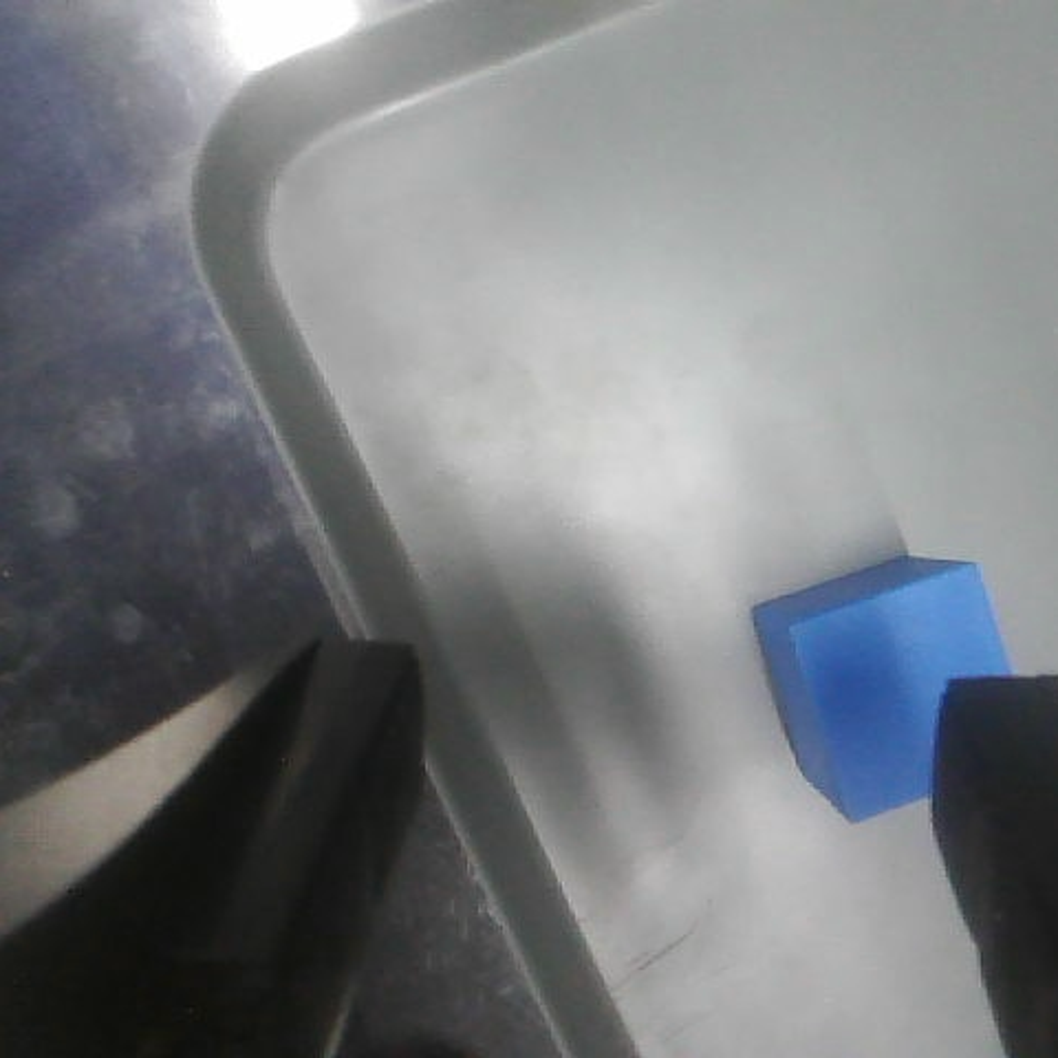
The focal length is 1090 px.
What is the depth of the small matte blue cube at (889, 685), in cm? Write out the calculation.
Actual size: about 4.3 cm
Endpoints: (783, 721), (1000, 648)
Apparent size = sqrt((1000 - 783)^2 + (721 - 648)^2) = 229 px
Distance = focal length * actual size / apparent size = 1090 * 4.3 / 229 = 20.5 cm
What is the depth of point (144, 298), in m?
0.203
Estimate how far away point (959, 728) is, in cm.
10.7
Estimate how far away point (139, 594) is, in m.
0.201
